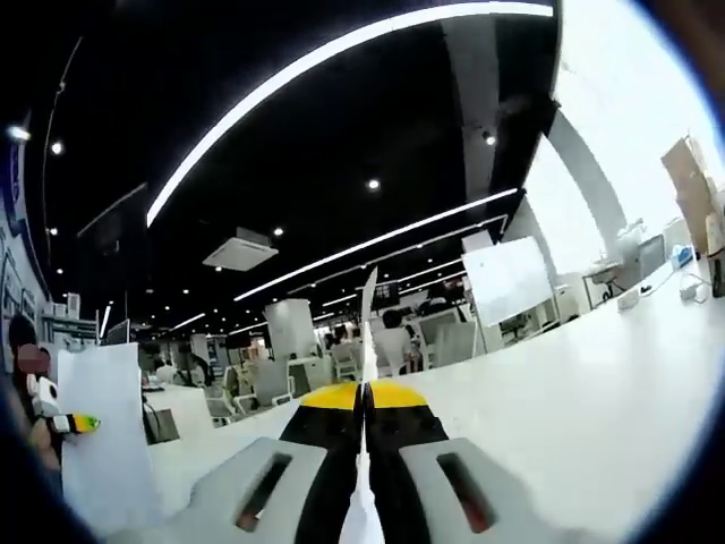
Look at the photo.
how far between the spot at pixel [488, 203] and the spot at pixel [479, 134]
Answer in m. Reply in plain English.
It's about 2.36 m.
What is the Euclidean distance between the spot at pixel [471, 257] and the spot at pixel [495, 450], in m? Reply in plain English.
About 1.70 m, straight-line.
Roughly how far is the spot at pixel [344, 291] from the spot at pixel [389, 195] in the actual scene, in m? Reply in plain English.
Approximately 3.16 m.
